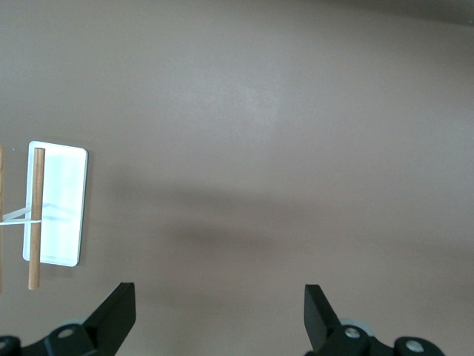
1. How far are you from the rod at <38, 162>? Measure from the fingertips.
424 mm.
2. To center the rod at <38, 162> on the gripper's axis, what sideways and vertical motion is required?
Left: 304 mm, up: 66 mm.
